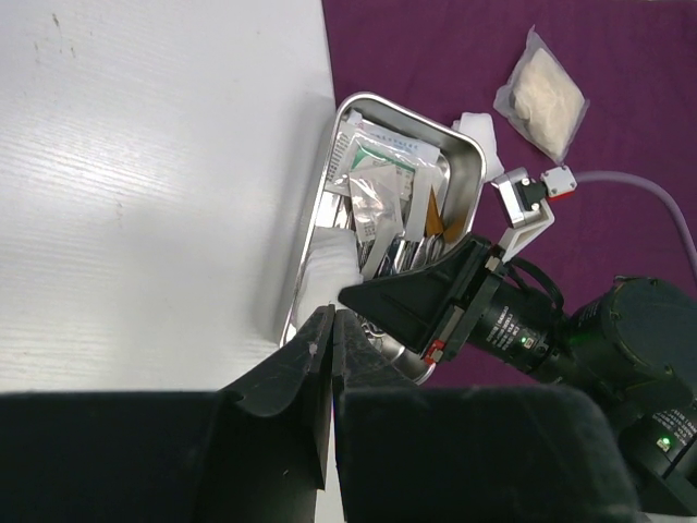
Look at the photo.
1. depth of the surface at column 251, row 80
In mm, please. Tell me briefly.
Depth: 343 mm.
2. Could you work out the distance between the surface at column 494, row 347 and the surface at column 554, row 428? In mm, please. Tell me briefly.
About 301 mm, straight-line.
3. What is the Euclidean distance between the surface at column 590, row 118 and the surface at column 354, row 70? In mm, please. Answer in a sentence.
My estimate is 321 mm.
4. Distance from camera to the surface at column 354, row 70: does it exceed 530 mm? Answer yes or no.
No
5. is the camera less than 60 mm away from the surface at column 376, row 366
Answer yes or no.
No
